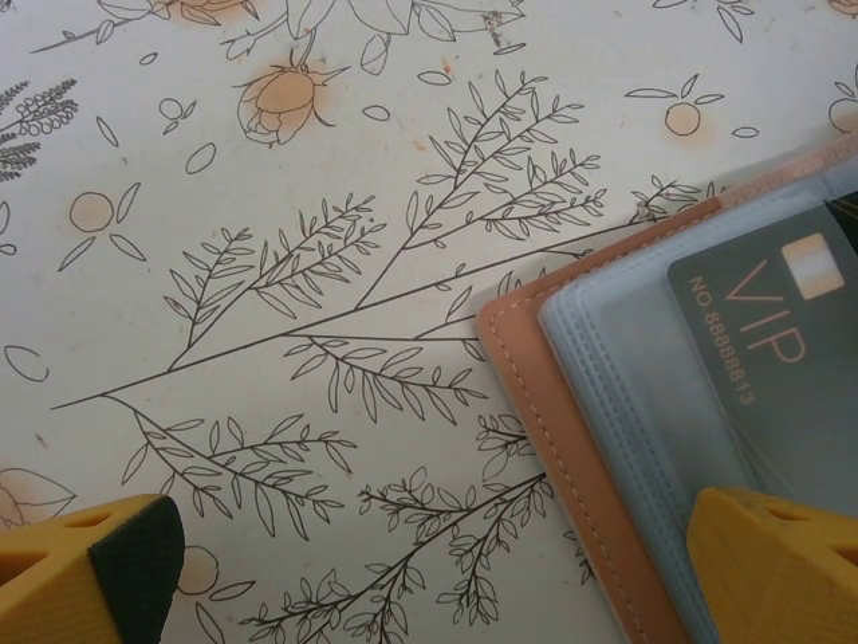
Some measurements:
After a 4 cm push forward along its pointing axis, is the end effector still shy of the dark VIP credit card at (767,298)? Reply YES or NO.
NO
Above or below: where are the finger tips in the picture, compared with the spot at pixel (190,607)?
above
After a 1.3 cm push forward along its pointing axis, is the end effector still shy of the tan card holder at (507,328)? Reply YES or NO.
YES
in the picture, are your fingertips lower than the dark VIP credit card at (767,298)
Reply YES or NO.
YES
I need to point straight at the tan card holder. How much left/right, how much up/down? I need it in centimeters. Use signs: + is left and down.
-1.5, -2.4
